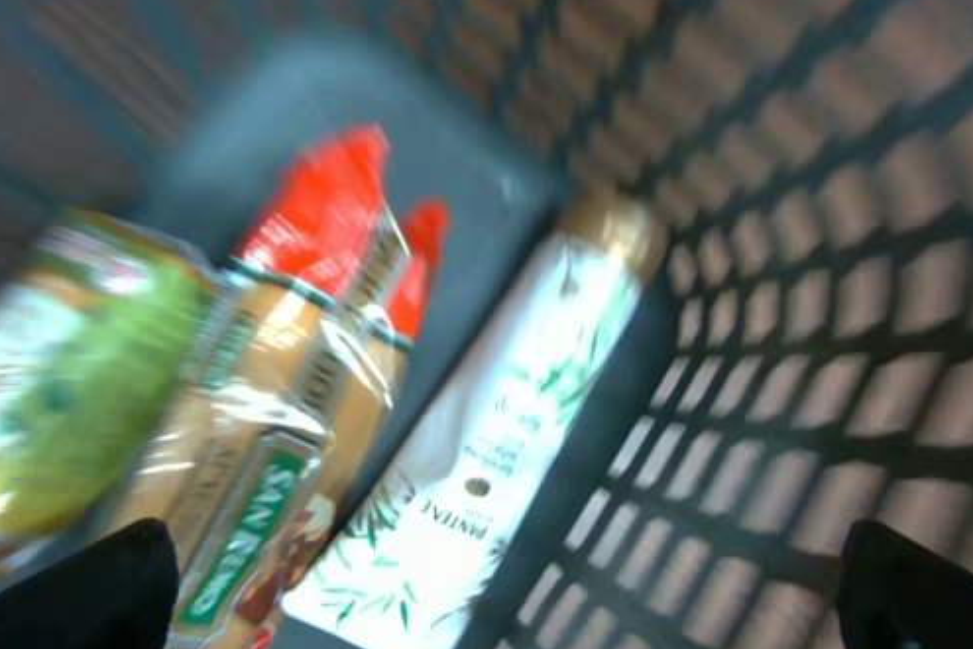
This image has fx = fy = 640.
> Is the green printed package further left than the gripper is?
yes
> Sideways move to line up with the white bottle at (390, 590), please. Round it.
left by 4 centimeters
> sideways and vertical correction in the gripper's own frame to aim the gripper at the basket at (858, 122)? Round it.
right by 10 centimeters, up by 5 centimeters
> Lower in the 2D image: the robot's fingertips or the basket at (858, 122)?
the robot's fingertips
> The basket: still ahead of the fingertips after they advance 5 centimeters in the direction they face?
yes
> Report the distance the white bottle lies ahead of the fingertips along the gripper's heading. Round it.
around 11 centimeters
